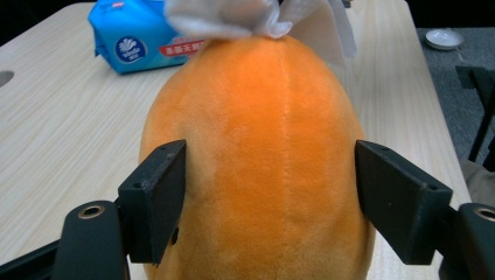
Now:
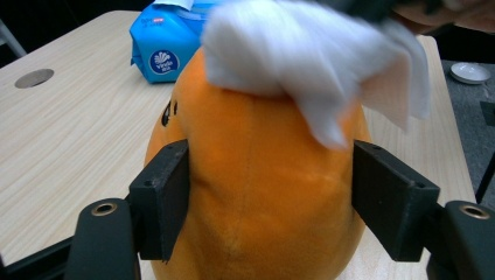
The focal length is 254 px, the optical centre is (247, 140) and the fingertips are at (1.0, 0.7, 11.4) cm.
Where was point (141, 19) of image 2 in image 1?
[100, 5]
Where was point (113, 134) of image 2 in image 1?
[85, 130]
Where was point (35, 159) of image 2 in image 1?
[2, 165]
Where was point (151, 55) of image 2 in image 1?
[115, 43]
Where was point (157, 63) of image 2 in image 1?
[123, 52]
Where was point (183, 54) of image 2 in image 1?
[150, 38]
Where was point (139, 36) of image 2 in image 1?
[100, 24]
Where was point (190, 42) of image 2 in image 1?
[155, 24]
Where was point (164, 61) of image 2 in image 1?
[130, 48]
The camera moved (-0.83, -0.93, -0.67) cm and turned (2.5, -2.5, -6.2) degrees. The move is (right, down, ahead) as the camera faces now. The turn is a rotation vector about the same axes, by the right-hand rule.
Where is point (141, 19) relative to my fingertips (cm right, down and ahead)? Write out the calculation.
Match in image 1: (100, 5)
Lens distortion: small
Without the rotation = (100, 5) rotated by (-2.5, 2.5, 6.2) degrees = (132, 8)
Disparity in y = 8 - 19 = -11 px
Pixels from centre = 8 - 140 = -132 px
Depth = (focal length × move down - pixels from centre × move ahead) / disparity = (254 × (-0.93) - (-132) × (-0.67)) / (-11) = (-236.22 - 88.44) / (-11) = -324.66 / (-11) = 29.5 cm
Right of the camera ≈ -12.4 cm
Down from the camera ≈ -14.2 cm
Offset = (right, down, depth) - fingertips = (-12.4, -14.2, 29.5) - (1.0, 0.7, 11.4) = (-13.4, -14.9, 18.1) cm
Would the fingertips close on that exact spot? no
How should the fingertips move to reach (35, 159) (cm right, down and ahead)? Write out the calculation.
Match in image 1: (2, 165)
Lens distortion: small
Without the rotation = (2, 165) rotated by (-2.5, 2.5, 6.2) degrees = (20, 150)
Disparity in x = 20 - 35 = -15 px
Pixels from centre = 20 - 247 = -227 px
Depth = (focal length × move right - pixels from centre × move ahead) / disparity = (254 × (-0.83) - (-227) × (-0.67)) / (-15) = (-210.82 - 152.09) / (-15) = -362.91 / (-15) = 24.2 cm
Right of the camera ≈ -20.4 cm
Down from the camera ≈ 1.8 cm
Offset = (right, down, depth) - fingertips = (-20.4, 1.8, 24.2) - (1.0, 0.7, 11.4) = (-21.4, 1.1, 12.8) cm
Would the fingertips close on that exact spot? no
